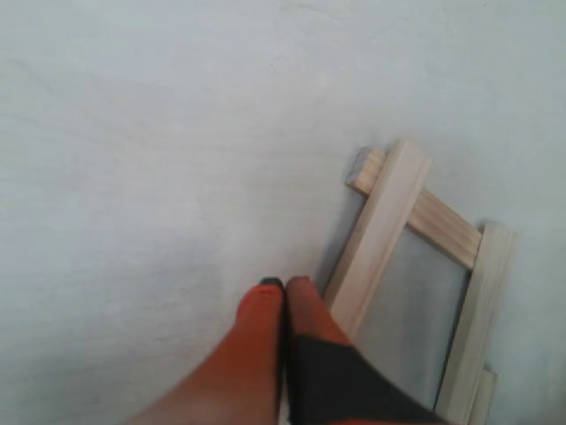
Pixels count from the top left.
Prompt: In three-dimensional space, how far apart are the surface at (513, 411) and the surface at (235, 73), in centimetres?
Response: 23.5 centimetres

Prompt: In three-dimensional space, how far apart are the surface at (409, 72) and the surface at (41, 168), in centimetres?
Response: 15.0 centimetres

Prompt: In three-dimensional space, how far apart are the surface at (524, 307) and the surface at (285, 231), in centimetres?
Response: 16.6 centimetres

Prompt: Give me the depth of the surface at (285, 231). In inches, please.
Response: 6.3 inches

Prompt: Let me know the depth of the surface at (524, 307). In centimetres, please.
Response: 24.5 centimetres

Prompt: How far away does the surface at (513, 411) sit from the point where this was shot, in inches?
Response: 9.5 inches

